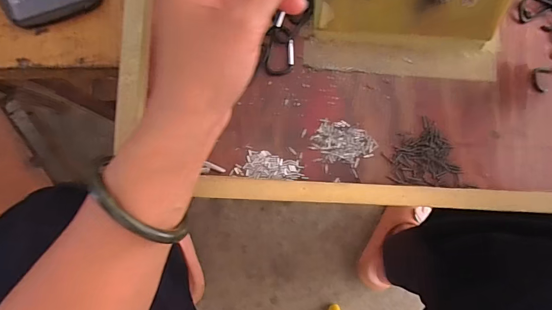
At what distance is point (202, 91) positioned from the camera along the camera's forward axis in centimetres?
18.7

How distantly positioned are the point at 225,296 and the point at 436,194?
0.596m

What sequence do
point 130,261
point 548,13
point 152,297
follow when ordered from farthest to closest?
point 548,13 → point 152,297 → point 130,261

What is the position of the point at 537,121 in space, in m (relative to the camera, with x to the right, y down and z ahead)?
(0.244, -0.031, 0.344)

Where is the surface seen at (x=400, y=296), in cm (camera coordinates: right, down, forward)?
(27.4, 31.2, 81.2)

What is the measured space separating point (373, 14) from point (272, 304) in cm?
67.4

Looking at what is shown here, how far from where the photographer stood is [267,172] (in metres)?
0.314

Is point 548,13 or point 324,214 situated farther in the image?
point 324,214

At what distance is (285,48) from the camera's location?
1.056 feet

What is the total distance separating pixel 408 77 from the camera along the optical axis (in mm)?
332

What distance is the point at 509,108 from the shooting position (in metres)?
0.341

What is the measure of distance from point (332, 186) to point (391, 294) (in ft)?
2.120

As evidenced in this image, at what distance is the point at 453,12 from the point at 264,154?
7.61 inches

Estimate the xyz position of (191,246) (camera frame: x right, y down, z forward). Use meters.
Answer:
(-0.173, 0.187, 0.757)

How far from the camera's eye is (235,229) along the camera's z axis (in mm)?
793

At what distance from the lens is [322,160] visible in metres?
0.320

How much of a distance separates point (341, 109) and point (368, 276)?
1.820ft

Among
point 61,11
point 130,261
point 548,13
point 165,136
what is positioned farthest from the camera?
point 548,13

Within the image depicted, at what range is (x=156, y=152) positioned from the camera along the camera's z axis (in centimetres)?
20.1

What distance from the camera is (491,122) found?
0.336m

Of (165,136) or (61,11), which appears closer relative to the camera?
(165,136)

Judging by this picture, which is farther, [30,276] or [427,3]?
[427,3]

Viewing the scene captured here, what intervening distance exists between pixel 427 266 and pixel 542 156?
0.792 feet
